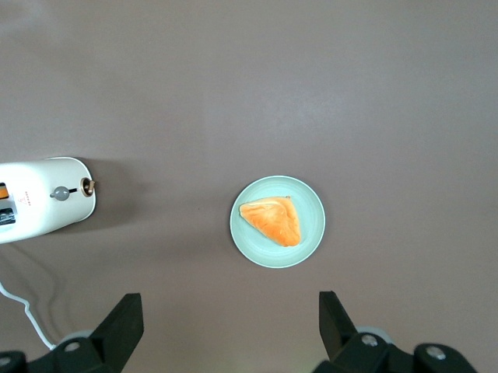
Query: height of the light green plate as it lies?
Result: It stands 1.9 centimeters high.
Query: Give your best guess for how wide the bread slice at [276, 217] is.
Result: I'd estimate 9.7 centimeters.
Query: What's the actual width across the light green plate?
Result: Somewhere near 20.0 centimeters.
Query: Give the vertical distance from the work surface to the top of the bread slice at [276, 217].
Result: Its top is 4.3 centimeters up.
